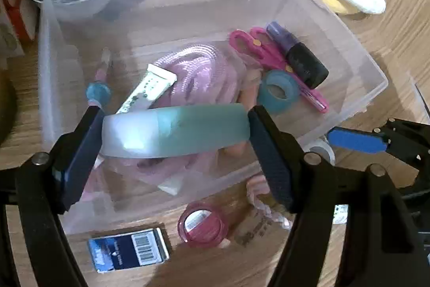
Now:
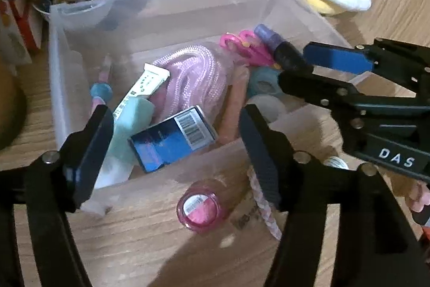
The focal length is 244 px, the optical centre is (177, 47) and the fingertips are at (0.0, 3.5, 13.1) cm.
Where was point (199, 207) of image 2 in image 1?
[201, 223]
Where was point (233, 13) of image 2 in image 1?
[244, 8]
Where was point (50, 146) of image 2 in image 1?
[42, 149]
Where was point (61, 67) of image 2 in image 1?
[53, 63]
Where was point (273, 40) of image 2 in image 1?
[287, 40]
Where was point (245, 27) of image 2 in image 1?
[256, 23]
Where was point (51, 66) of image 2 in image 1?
[42, 62]
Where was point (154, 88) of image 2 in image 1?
[159, 94]
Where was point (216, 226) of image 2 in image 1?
[218, 243]
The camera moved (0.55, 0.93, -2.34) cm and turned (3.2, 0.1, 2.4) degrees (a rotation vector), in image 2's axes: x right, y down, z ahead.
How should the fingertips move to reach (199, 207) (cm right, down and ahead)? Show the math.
Match in image 1: (201, 223)
Lens distortion: too large to triangulate
Depth ≈ 15.1 cm
Right of the camera ≈ 1.6 cm
Down from the camera ≈ 11.7 cm
Offset = (right, down, depth) - fingertips = (1.6, 11.7, 15.1) - (0.0, 3.5, 13.1) = (1.6, 8.2, 2.0) cm
If I closed now, would that point be between the fingertips? no
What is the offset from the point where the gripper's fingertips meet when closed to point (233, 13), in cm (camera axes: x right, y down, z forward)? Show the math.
Match in image 1: (244, 8)
Lens distortion: small
Corrected for the turn = (244, 8) rotated by (-3.2, -0.1, -2.4) degrees = (242, 19)
Shift in x = 242 - 233 = 9 px, too small to triangulate
Depth ≈ 28.4 cm
Right of the camera ≈ 6.7 cm
Down from the camera ≈ -4.1 cm
Offset = (right, down, depth) - fingertips = (6.7, -4.1, 28.4) - (0.0, 3.5, 13.1) = (6.7, -7.6, 15.3) cm
If I closed now, would that point be between the fingertips? no
